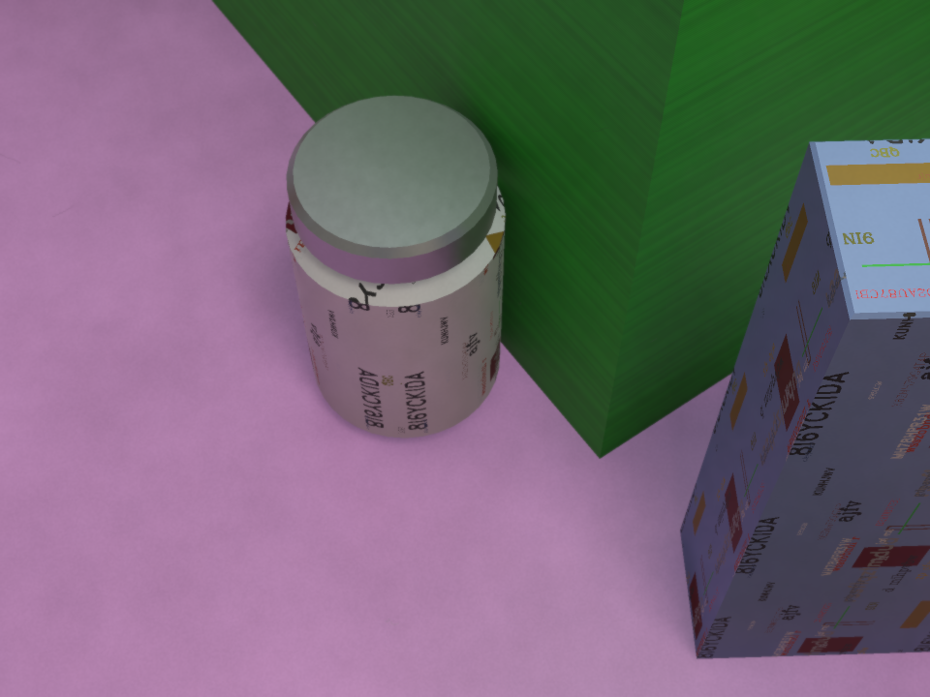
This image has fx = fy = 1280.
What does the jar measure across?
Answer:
0.057 metres
